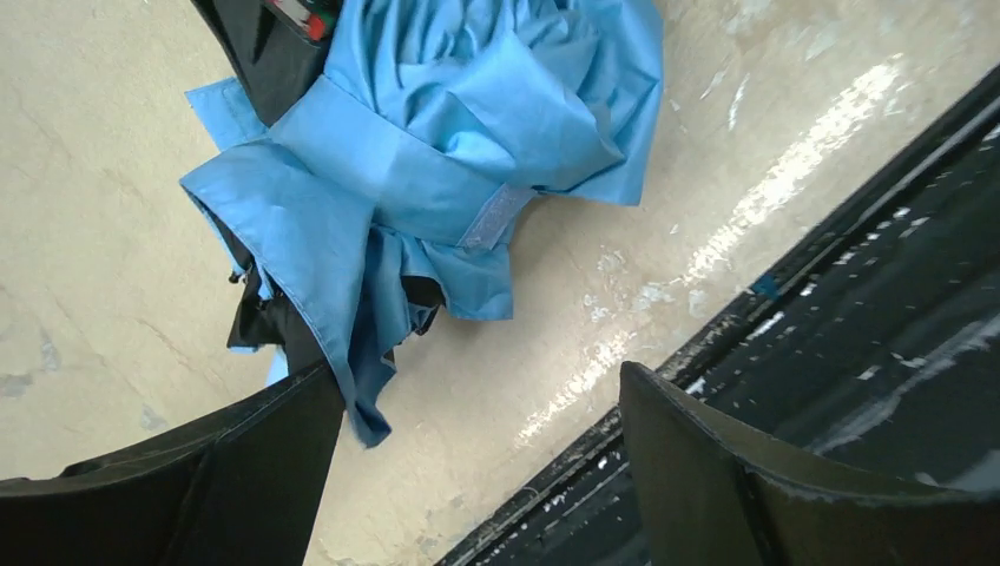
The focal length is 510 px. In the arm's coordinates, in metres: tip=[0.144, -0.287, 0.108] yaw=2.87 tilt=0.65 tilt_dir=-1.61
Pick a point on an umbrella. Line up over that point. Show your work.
Umbrella: pixel (477, 106)
Where the gripper would land: (525, 293)
Gap right in the picture ≈ -0.005 m
Gap up in the picture ≈ 0.075 m
Picture right, in the arm's axes = (cos(yaw), sin(yaw)) = (cos(2.87), sin(2.87)) = (-0.963, 0.268)
Picture up, in the arm's axes = (-sin(yaw), cos(yaw)) = (-0.268, -0.963)
Move = gap right · picture right + gap up · picture up = -0.005 · (-0.963, 0.268) + 0.075 · (-0.268, -0.963) = (-0.015, -0.074) m
New position = tip + move = (0.144, -0.287) + (-0.015, -0.074) = (0.129, -0.361) m
Distance to move = √((-0.015)² + (-0.074)²) = 0.076 m
Lined up before moving (within 0.02 m)? 0.076 ≥ 0.02, so no
